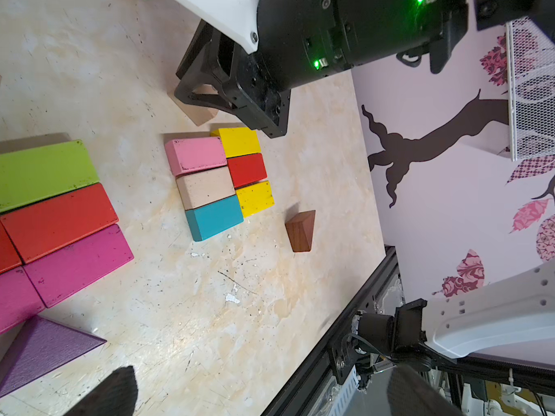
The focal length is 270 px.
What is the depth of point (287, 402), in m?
0.355
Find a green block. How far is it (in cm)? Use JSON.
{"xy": [21, 177], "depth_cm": 16.5}
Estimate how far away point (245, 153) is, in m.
0.317
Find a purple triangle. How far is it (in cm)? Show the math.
Location: (48, 343)
Edge pixels: (23, 325), (48, 372)
Size in pixels = sqrt((48 - 23)^2 + (372 - 325)^2) = 53 px
Real size ≈ 3.0 cm
Depth = focal length * real size / size in pixels = 270 * 3.0 / 53 = 15.3 cm
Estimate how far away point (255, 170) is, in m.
0.327
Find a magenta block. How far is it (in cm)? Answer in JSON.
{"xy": [70, 268], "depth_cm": 17.9}
